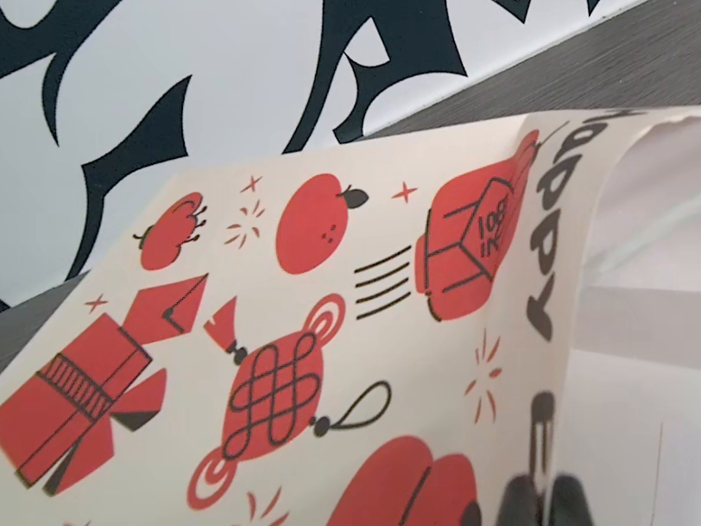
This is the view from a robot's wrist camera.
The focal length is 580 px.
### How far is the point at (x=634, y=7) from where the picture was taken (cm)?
42.2 centimeters.

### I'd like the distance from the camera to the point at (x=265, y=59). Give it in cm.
44.8 centimeters.

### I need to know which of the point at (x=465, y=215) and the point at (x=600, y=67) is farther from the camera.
The point at (x=600, y=67).

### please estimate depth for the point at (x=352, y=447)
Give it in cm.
17.2 centimeters.

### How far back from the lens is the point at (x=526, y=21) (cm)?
45.4 centimeters.

